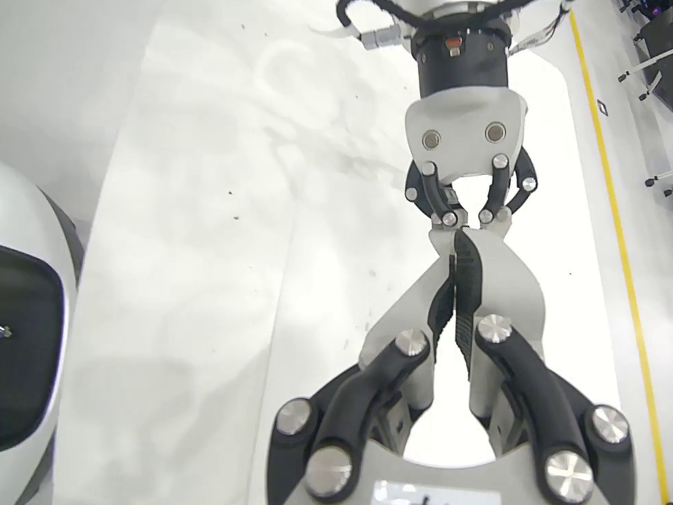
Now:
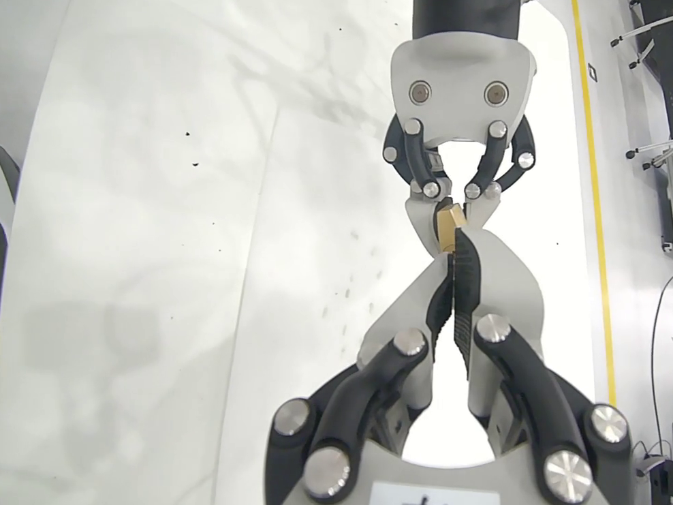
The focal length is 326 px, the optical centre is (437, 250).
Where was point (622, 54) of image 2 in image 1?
[630, 88]
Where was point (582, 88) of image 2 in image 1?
[594, 124]
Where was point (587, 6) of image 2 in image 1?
[591, 47]
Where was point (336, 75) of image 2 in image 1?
[354, 135]
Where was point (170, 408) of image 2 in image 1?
[208, 435]
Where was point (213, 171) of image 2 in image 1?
[251, 222]
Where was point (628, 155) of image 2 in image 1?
[647, 183]
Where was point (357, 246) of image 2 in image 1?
[376, 283]
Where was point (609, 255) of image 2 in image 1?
[639, 285]
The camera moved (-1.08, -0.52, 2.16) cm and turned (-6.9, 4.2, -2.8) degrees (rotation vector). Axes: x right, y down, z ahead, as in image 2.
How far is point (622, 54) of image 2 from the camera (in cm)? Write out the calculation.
Same point in image 1: (630, 88)
Lens distortion: small
With the camera's turn undone = (630, 88) rotated by (6.9, -4.2, 2.8) degrees = (619, 54)
Parallax in x = 619 - 622 = -3 px, too small to triangulate
Depth by eye ≈ 292.9 cm
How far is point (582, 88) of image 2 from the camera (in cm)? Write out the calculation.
Same point in image 1: (594, 124)
Lens distortion: small
With the camera's turn undone = (594, 124) rotated by (6.9, -4.2, 2.8) degrees = (580, 89)
Parallax in x = 580 - 582 = -2 px, too small to triangulate
Depth by eye ≈ 232.6 cm
